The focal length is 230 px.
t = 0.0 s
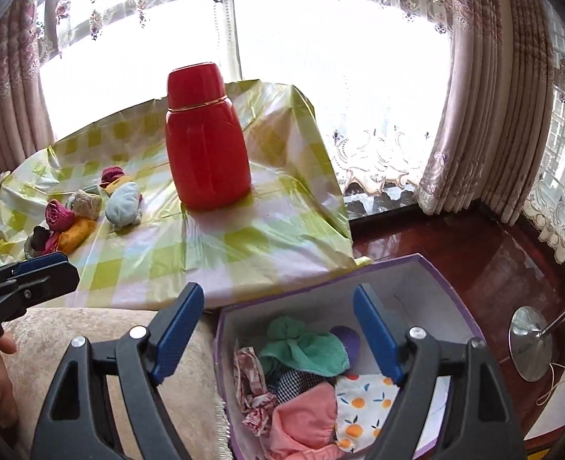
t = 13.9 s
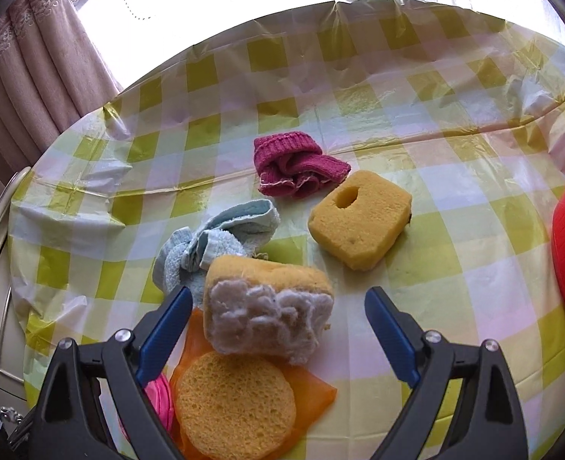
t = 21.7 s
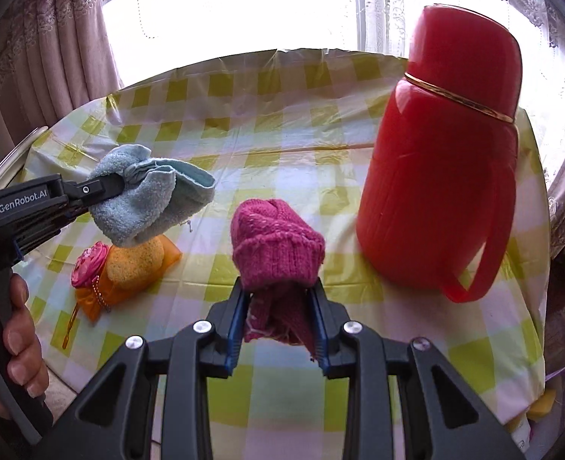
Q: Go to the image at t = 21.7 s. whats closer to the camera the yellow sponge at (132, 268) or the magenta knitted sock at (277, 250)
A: the magenta knitted sock
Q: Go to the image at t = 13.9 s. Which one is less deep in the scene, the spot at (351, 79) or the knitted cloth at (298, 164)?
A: the knitted cloth at (298, 164)
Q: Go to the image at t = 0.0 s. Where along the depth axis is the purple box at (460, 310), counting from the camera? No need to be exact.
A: 24 cm
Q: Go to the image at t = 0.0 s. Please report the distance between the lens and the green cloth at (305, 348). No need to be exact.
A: 28 cm
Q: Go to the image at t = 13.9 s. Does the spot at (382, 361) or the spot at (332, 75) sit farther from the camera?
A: the spot at (332, 75)
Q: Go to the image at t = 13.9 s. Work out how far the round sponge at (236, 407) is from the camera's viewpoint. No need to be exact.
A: 10 cm
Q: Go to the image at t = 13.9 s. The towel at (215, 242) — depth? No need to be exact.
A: 13 cm
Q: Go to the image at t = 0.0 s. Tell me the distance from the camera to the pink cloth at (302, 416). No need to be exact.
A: 21 cm
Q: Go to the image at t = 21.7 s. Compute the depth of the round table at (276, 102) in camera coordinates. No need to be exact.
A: 44 cm
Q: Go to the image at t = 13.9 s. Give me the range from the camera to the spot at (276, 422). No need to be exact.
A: 9 cm
